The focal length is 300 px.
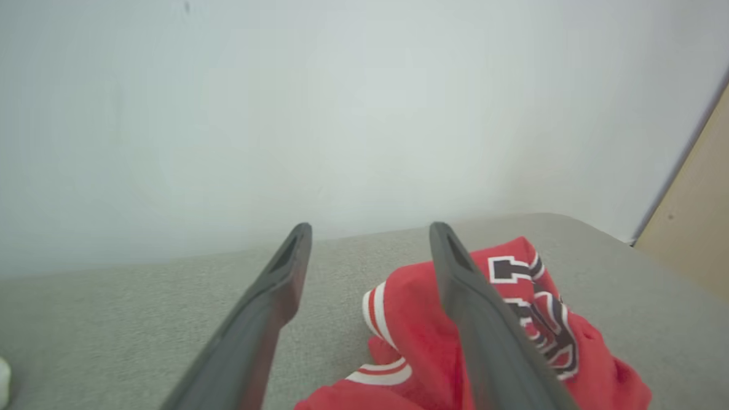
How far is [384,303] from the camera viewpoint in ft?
0.512

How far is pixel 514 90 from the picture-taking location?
58.5 cm

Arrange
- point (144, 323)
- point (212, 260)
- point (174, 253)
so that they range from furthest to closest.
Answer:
1. point (174, 253)
2. point (212, 260)
3. point (144, 323)

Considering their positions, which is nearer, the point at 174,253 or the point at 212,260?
the point at 212,260

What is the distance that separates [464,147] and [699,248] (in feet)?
2.953

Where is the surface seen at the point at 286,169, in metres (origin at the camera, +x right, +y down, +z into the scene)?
(-0.121, -0.056, 0.470)

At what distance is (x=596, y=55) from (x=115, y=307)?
0.904 meters

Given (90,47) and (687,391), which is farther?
(90,47)

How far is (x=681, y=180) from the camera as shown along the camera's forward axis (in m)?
0.902

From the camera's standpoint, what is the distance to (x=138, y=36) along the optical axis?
0.341 metres

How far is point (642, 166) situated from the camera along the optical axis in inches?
34.72

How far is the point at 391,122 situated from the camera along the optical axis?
0.509 meters

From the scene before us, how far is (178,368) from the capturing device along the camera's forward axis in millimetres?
193

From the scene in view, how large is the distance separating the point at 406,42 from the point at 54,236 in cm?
56.7

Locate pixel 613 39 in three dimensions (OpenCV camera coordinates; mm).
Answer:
(537, -358, 627)

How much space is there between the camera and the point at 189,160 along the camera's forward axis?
1.348 feet

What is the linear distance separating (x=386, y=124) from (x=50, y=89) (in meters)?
0.433
